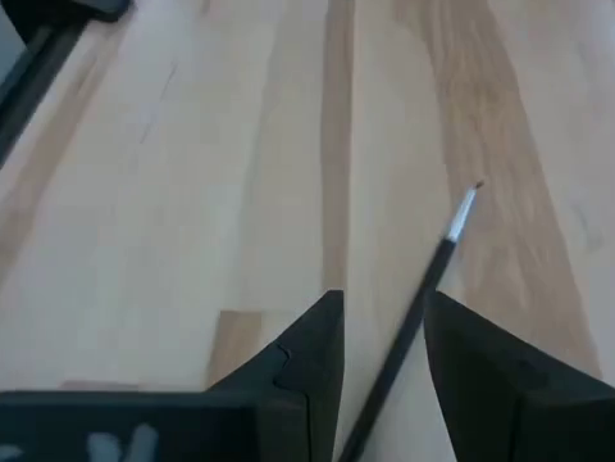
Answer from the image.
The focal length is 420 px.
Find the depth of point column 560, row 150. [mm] 189 mm
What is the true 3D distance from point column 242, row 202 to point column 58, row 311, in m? 0.073 m
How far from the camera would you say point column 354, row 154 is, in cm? 18.5 cm
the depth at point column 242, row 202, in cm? 17.0 cm
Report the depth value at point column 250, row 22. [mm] 235 mm
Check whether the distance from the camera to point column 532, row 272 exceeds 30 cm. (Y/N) N
